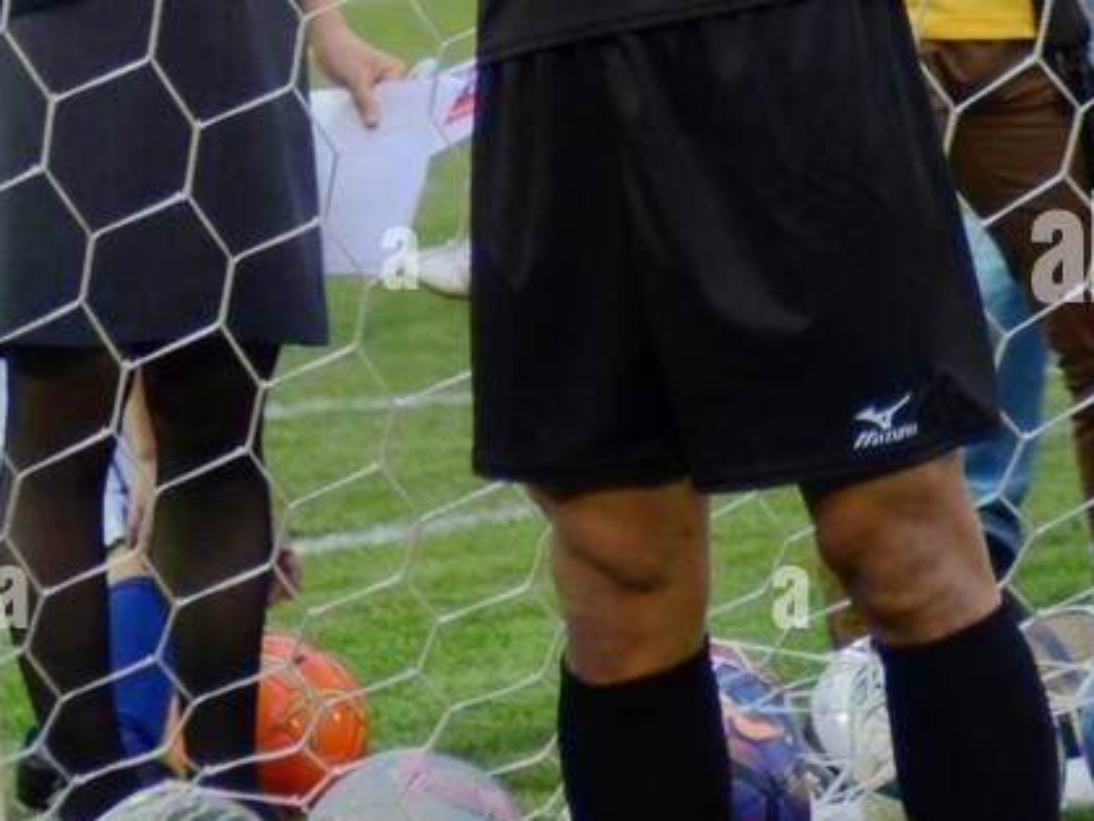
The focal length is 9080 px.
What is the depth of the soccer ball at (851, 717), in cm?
1020.3
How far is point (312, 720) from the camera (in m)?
10.469
